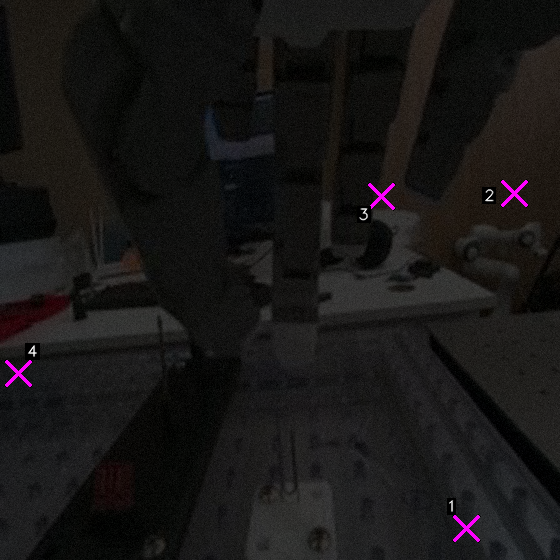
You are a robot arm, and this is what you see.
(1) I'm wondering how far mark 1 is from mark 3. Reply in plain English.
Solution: It comes to 2431 millimetres.
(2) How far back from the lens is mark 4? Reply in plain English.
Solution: Roughly 373 millimetres.
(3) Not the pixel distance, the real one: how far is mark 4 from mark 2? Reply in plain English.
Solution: I get 3103 millimetres.
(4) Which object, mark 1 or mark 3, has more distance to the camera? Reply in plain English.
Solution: Mark 3 is further away.
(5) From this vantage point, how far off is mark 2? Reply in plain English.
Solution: 2618 millimetres.
